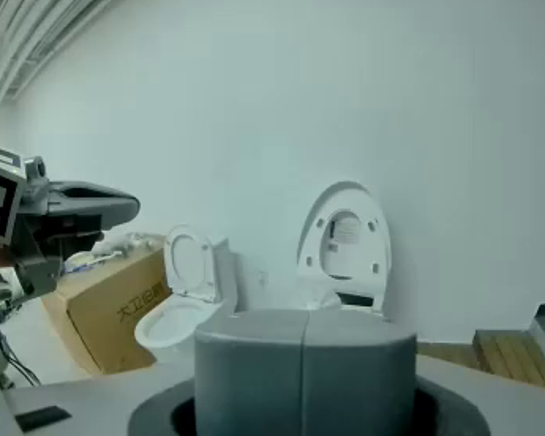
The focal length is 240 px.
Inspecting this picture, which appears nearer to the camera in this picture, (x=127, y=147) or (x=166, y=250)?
(x=166, y=250)

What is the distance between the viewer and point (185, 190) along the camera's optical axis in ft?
4.99

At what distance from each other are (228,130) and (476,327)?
1.82m

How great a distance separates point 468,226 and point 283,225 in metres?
0.95

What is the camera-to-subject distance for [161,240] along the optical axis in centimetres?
153.8

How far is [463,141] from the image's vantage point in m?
0.85

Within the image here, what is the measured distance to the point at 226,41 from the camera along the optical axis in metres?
1.19

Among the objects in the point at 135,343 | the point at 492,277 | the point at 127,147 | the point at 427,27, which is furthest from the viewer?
the point at 127,147

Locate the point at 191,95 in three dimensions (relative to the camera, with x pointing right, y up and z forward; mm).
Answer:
(-494, 727, 1351)

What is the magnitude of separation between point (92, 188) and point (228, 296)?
3.938ft

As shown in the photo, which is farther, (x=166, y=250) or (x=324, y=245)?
(x=166, y=250)

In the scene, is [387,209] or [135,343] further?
[135,343]

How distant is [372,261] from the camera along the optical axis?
37.76 inches

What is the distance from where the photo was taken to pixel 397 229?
106.3 centimetres

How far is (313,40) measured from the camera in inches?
39.85

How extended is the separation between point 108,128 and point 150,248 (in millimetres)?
1079

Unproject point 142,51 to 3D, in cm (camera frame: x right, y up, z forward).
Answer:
(-93.5, 115.5, 143.4)

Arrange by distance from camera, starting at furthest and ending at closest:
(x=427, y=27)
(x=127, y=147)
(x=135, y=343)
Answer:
1. (x=127, y=147)
2. (x=135, y=343)
3. (x=427, y=27)

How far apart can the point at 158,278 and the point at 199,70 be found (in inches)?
50.29

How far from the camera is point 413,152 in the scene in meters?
0.95

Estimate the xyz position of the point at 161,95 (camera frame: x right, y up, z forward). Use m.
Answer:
(-0.732, 0.789, 1.442)

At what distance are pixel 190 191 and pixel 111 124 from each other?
96.5cm

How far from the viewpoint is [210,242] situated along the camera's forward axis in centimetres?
126.2
